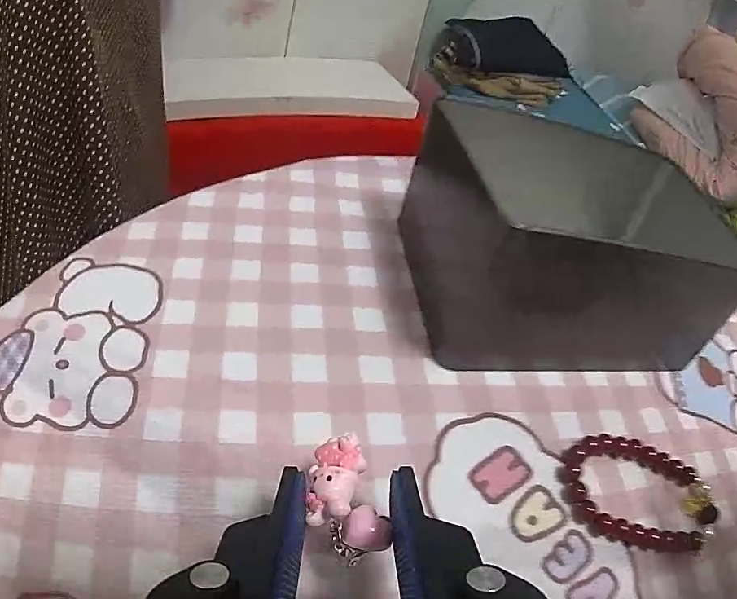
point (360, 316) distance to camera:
20 centimeters
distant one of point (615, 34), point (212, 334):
Point (615, 34)
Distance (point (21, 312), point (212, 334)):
8 centimeters
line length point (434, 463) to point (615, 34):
188 centimeters
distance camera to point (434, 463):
16 centimeters
